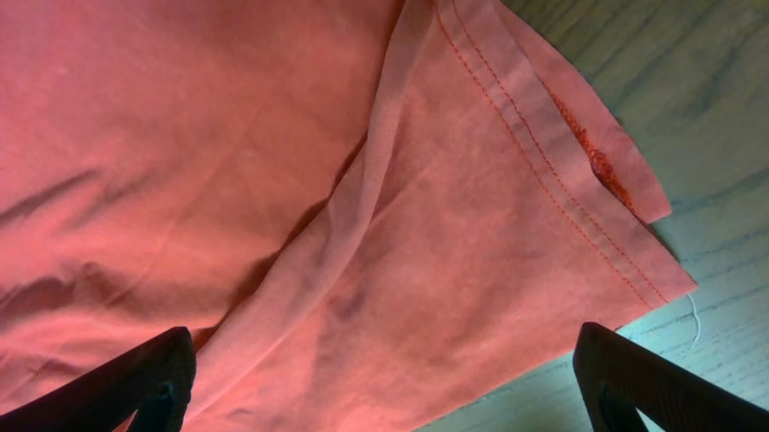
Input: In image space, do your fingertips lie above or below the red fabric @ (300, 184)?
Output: below
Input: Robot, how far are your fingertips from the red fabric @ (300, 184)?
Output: 4.1 in
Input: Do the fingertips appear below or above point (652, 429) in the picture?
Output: above
